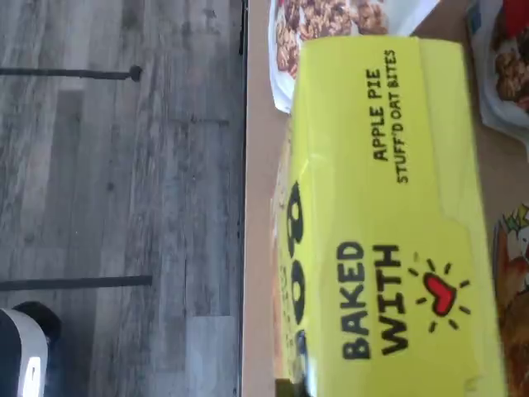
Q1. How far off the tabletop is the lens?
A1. The lens's height over the tabletop is 0.275m.

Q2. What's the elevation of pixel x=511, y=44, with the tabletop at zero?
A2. Relative to the tabletop, the height of pixel x=511, y=44 is 0.043m.

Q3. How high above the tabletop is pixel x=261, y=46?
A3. Relative to the tabletop, the height of pixel x=261, y=46 is 0.000m.

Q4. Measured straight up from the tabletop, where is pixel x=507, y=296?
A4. Pixel x=507, y=296 is 0.044m above the tabletop.

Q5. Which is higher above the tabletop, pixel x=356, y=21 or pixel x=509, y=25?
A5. Of pixel x=356, y=21 and pixel x=509, y=25, pixel x=356, y=21 is higher.

